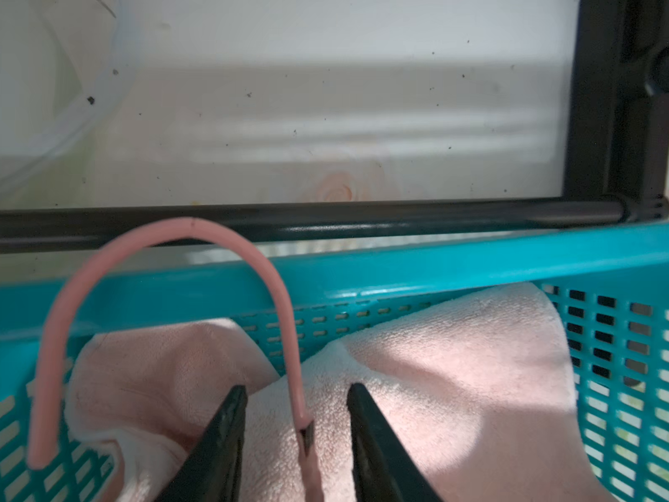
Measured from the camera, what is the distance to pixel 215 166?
16.1cm

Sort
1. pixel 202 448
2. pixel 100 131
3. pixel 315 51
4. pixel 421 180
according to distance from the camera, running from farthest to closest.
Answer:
pixel 421 180, pixel 315 51, pixel 100 131, pixel 202 448

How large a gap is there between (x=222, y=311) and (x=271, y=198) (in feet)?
0.36

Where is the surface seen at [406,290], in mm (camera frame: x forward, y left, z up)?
(85, -20, -10)

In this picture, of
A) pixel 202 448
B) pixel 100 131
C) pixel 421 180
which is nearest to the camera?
pixel 202 448

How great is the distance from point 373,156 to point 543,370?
0.546 ft

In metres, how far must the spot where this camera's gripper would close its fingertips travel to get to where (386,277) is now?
0.05

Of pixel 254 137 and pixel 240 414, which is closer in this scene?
pixel 240 414

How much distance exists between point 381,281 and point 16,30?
21.6 cm

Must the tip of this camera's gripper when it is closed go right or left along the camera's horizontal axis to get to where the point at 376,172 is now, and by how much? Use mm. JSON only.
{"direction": "right", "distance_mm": 38}

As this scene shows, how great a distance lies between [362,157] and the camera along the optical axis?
0.19 m

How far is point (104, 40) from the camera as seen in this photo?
13.5cm

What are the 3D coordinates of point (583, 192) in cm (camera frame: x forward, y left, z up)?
(22.2, -17.4, 4.0)

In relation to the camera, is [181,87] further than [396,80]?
No

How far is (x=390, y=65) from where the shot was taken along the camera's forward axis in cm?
18.2

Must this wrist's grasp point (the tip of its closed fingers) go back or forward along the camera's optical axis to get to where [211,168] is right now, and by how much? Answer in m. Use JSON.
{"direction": "forward", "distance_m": 0.064}

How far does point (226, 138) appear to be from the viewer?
0.16 m

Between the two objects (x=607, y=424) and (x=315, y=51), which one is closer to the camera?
(x=315, y=51)

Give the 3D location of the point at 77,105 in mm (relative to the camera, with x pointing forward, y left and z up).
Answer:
(136, 141, 75)

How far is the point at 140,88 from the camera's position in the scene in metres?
0.14

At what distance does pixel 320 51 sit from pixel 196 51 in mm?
72

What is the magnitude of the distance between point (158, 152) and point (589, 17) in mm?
297

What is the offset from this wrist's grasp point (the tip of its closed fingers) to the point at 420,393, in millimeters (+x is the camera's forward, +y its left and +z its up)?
(76, -60, -28)

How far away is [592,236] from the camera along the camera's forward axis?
10.2 cm

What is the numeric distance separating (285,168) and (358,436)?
13.8 centimetres

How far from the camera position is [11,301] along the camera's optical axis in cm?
5.9

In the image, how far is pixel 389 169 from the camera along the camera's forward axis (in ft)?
0.63
